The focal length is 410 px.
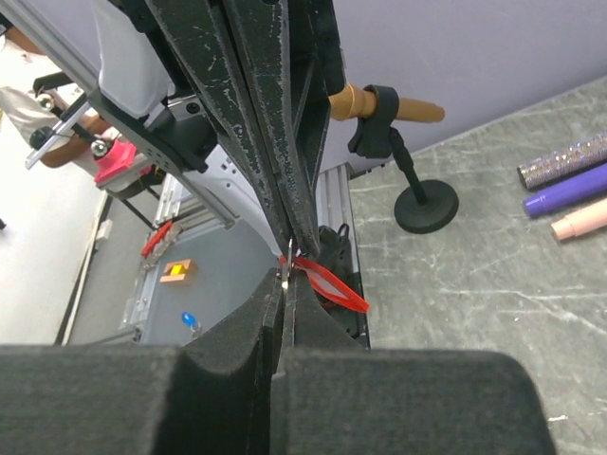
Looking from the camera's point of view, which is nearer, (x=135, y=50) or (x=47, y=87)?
(x=135, y=50)

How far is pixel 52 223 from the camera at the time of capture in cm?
270.1

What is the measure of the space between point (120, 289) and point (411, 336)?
2.220m

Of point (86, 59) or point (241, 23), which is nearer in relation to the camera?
point (241, 23)

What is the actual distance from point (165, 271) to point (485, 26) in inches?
31.61

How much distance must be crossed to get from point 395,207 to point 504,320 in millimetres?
268

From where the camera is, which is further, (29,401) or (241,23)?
(241,23)

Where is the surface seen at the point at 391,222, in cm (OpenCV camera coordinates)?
(15.8, -0.9, 74.2)

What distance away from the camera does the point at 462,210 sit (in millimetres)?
682

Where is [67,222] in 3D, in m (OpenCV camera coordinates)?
(-1.622, -0.036, 2.815)

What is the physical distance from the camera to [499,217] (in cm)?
64.2

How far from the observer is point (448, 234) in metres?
0.668

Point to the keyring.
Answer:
[331, 285]

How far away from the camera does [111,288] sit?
249.2 centimetres

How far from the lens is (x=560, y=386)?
0.476m

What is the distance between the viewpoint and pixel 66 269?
266.7 centimetres

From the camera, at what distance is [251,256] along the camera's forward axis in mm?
865

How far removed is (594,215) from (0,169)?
119.65 inches
